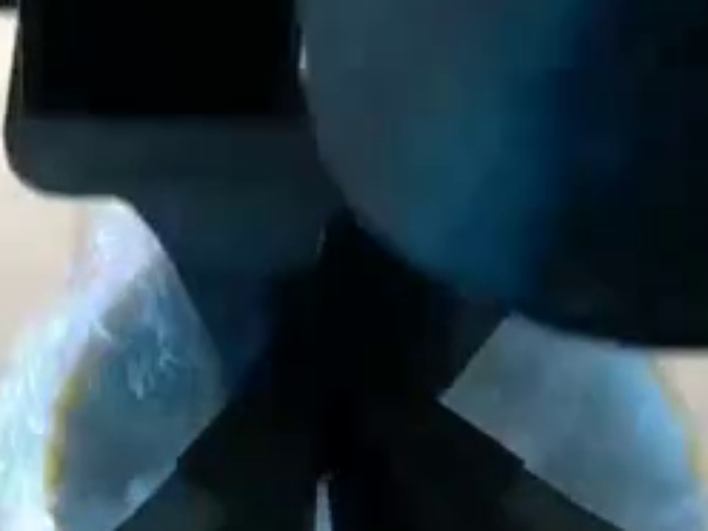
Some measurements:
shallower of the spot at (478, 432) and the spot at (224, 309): the spot at (478, 432)
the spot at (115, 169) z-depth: 9.7 cm
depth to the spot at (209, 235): 10.9 cm
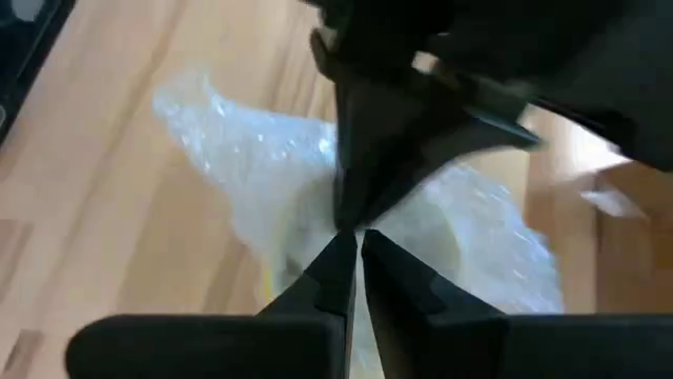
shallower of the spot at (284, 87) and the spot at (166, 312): the spot at (166, 312)
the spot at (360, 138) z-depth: 10.8 cm
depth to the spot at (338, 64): 8.5 cm
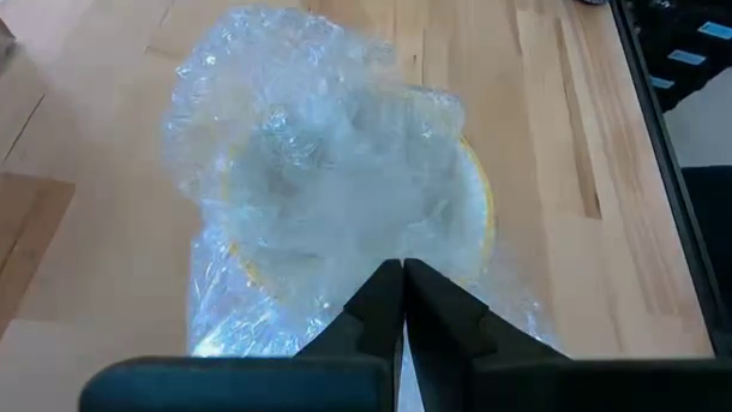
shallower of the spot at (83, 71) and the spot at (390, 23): the spot at (83, 71)
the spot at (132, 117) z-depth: 22.9 cm
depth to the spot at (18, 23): 24.1 cm
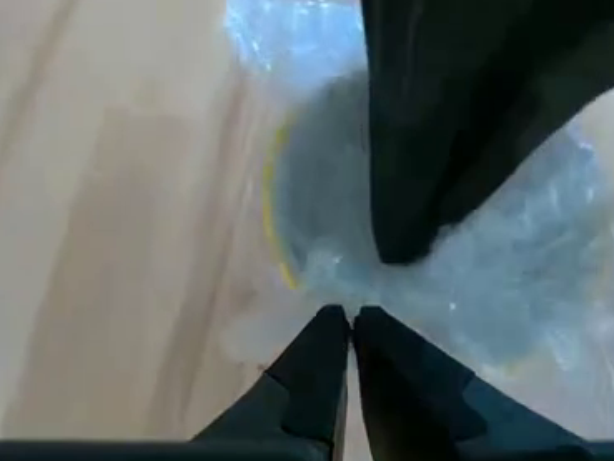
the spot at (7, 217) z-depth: 19.9 cm
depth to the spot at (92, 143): 21.0 cm
